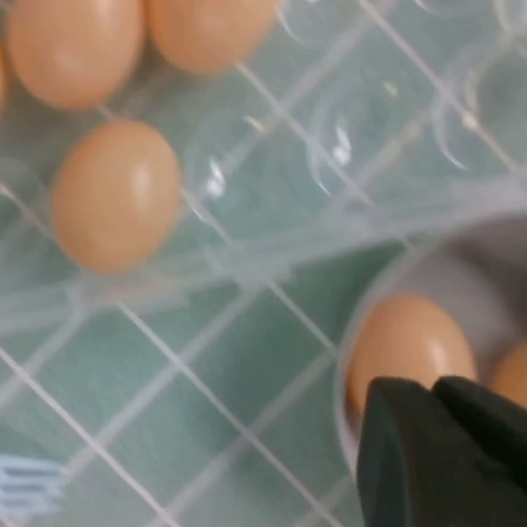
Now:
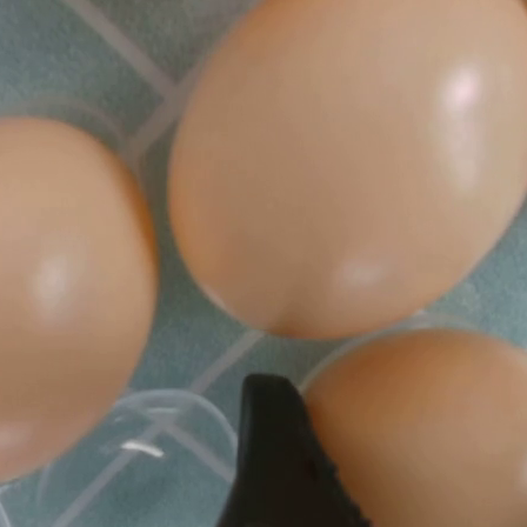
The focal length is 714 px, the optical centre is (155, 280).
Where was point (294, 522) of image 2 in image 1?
on the gripper
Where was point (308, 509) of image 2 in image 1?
on the gripper
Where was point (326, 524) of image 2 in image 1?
on the gripper
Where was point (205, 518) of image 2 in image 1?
on the gripper
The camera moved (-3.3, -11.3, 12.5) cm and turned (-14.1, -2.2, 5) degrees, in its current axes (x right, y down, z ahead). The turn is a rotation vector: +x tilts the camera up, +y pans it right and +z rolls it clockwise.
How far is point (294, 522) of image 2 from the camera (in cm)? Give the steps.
Match in image 1: it moves with the camera, so can't triangulate
Depth by eye ≈ 7.3 cm
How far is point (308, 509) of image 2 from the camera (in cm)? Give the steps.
Match in image 1: it moves with the camera, so can't triangulate
Depth by eye ≈ 7.7 cm
